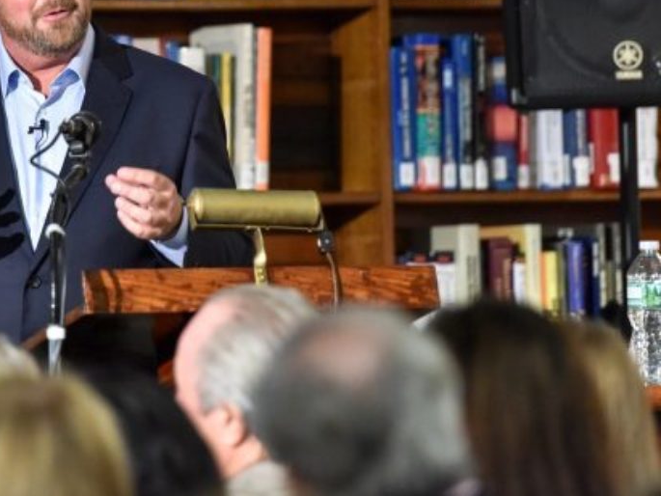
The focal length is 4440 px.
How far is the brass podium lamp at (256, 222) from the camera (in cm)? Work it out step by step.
Edge pixels: (193, 229), (330, 230)
Real size ≈ 19.6 cm
Size in pixels = √((330 - 193)² + (230 - 229)²) = 137 px
Depth = focal length · real size / size in pixels = 4440 · 19.6 / 137 = 635.2 cm
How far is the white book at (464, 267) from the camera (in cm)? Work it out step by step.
Edge pixels: (454, 224), (458, 302)
Real size ≈ 18.5 cm
Size in pixels = √((458 - 454)² + (302 - 224)²) = 78 px
Depth = focal length · real size / size in pixels = 4440 · 18.5 / 78 = 1053.1 cm
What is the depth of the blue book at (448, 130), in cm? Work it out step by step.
Edge pixels: (450, 57), (449, 190)
Real size ≈ 31.3 cm
Size in pixels = √((450 - 449)² + (190 - 57)²) = 133 px
Depth = focal length · real size / size in pixels = 4440 · 31.3 / 133 = 1044.9 cm
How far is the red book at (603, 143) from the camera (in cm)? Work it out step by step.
Edge pixels: (602, 108), (604, 187)
Real size ≈ 18.8 cm
Size in pixels = √((604 - 602)² + (187 - 108)²) = 79 px
Depth = focal length · real size / size in pixels = 4440 · 18.8 / 79 = 1056.6 cm
